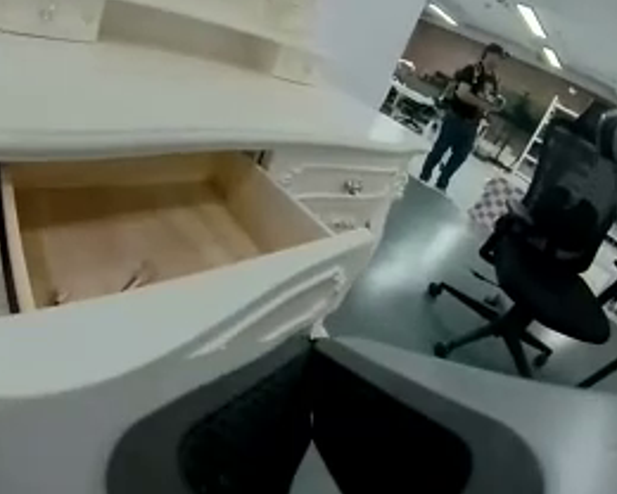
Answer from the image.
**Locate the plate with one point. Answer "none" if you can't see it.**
none

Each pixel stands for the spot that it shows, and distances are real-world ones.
**How far are point (255,129) and point (172,317) from each other?**
~29.4 cm

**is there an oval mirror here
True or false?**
False

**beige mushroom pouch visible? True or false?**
False

**If I'm looking through this camera, how far away is point (418,347)?**
~140.3 cm

